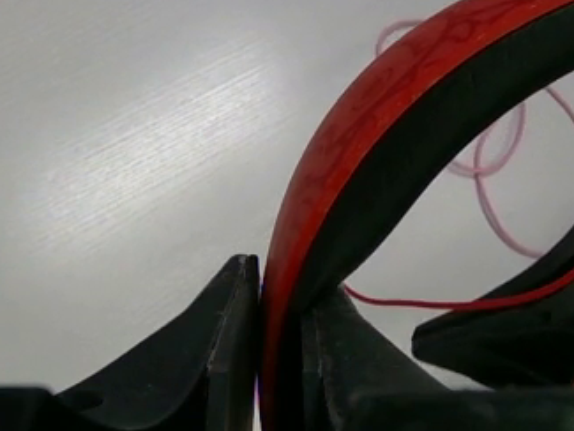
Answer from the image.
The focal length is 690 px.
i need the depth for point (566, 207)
The photo places point (566, 207) at a depth of 59.1 centimetres.
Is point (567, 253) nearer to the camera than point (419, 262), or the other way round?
Comparing how far point (419, 262) and point (567, 253) are from the camera, the nearer is point (567, 253).
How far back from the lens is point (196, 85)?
In camera coordinates, point (196, 85) has a depth of 52.2 centimetres.
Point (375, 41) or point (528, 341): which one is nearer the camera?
For point (375, 41) versus point (528, 341), closer to the camera is point (528, 341).
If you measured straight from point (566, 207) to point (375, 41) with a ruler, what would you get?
Measured in 3D, the distance from point (566, 207) to point (375, 41) is 21.9 centimetres.
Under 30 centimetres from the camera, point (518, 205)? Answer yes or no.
No
